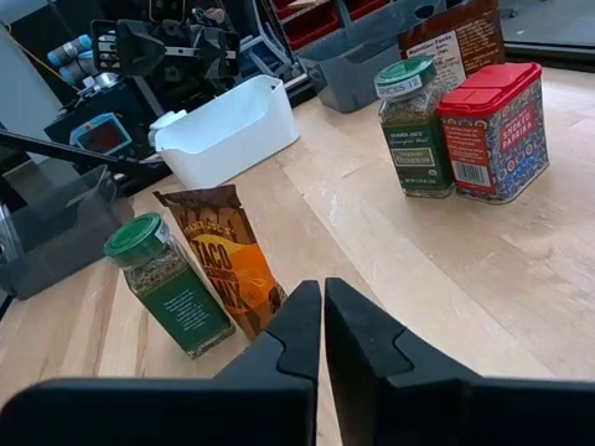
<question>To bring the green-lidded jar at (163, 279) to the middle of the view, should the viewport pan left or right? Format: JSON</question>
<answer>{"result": "left"}</answer>
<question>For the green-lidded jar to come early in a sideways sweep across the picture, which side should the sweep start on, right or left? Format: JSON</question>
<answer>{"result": "left"}</answer>
